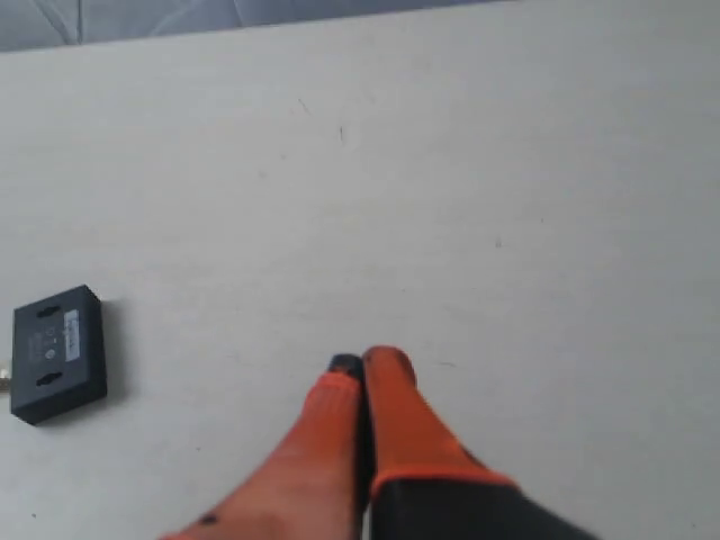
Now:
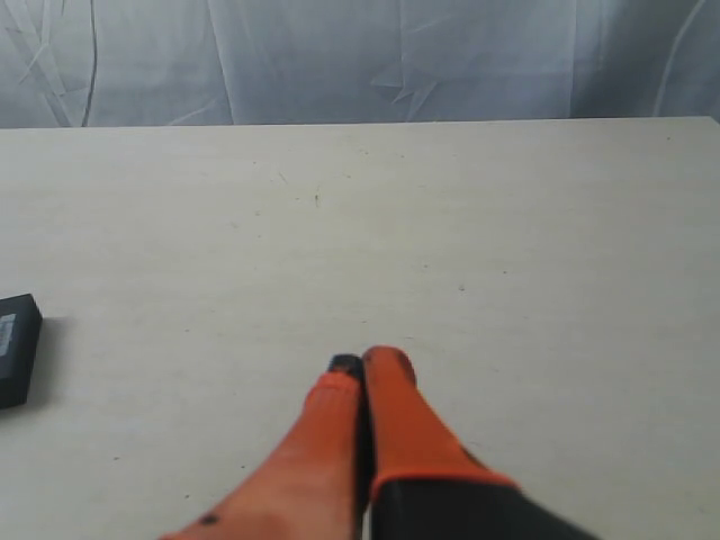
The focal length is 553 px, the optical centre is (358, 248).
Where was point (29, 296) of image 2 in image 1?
[85, 287]
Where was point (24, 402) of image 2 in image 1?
[105, 394]
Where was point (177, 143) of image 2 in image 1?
[184, 63]
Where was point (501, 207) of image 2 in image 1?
[538, 131]
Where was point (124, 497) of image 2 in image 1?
[211, 484]
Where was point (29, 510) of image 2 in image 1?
[135, 500]
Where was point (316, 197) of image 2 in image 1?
[340, 131]
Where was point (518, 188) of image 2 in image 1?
[557, 102]
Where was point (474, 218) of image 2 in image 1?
[509, 149]
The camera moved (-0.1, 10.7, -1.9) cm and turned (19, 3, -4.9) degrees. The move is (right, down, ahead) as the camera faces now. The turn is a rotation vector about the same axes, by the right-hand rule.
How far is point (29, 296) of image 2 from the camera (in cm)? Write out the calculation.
Same point in image 1: (85, 287)
Lens distortion: small
Without the rotation = (85, 287) rotated by (-19, -3, 4.9) degrees = (14, 458)
Shift in y = 458 - 296 = 162 px
Pixels from centre = 458 - 248 = 210 px
Depth = (focal length * move down - pixels from centre * move ahead) / shift = (553 * 10.7 - 210 * (-1.9)) / 162 = (5917.1 - (-399)) / 162 = 6316.1 / 162 = 39.0 cm
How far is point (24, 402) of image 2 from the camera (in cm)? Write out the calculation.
Same point in image 1: (105, 394)
Lens distortion: small
Without the rotation = (105, 394) rotated by (-19, -3, 4.9) degrees = (3, 596)
Shift in y = 596 - 402 = 194 px
Pixels from centre = 596 - 248 = 348 px
Depth = (focal length * move down - pixels from centre * move ahead) / shift = (553 * 10.7 - 348 * (-1.9)) / 194 = (5917.1 - (-661.2)) / 194 = 6578.3 / 194 = 33.9 cm
